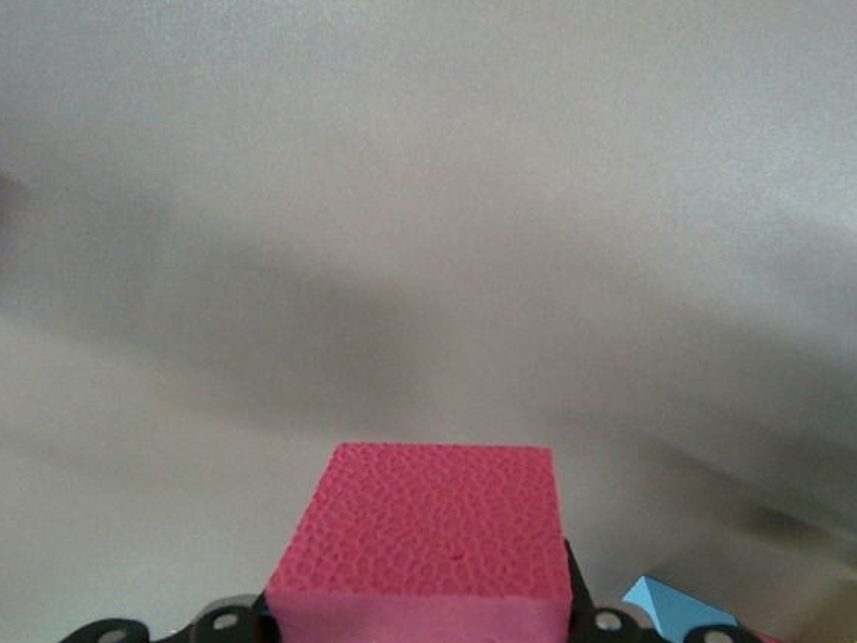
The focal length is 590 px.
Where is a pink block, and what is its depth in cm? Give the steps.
Pixel: (422, 591)
Edges: (270, 582), (568, 582)
Span in the image = 568 - 270 = 298 px
Real span: about 5.9 cm
Distance = focal length * real span / span in the image = 590 * 5.9 / 298 = 11.7 cm
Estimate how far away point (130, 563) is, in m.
0.319
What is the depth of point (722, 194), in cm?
23.4
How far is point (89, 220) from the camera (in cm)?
24.7
